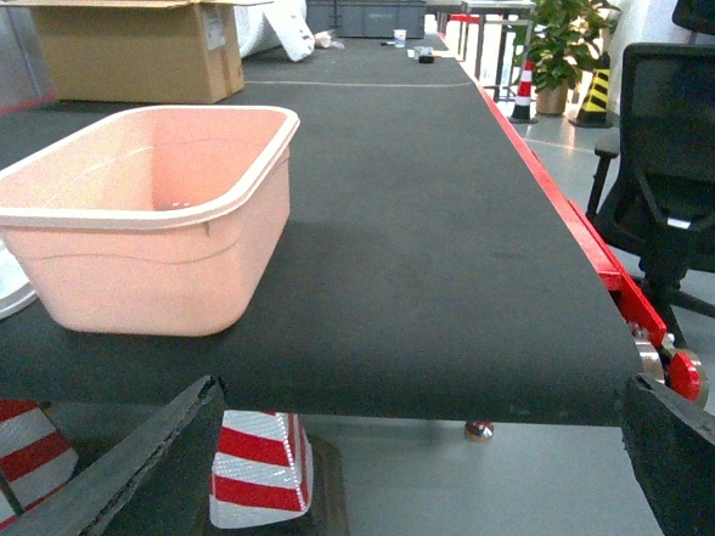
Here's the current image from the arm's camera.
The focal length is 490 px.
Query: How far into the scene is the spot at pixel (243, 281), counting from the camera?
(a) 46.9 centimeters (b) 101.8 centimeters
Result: (a)
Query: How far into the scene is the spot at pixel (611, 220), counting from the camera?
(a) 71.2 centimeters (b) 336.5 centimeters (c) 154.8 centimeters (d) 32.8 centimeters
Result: (c)
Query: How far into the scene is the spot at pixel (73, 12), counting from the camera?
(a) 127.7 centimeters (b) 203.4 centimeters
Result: (a)
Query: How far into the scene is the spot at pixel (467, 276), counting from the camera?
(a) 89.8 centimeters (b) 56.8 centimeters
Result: (b)
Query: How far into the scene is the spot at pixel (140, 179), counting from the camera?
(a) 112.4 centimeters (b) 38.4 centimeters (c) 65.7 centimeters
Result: (c)
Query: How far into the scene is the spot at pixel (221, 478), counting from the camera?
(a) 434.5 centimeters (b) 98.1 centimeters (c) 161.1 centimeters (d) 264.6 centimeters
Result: (b)
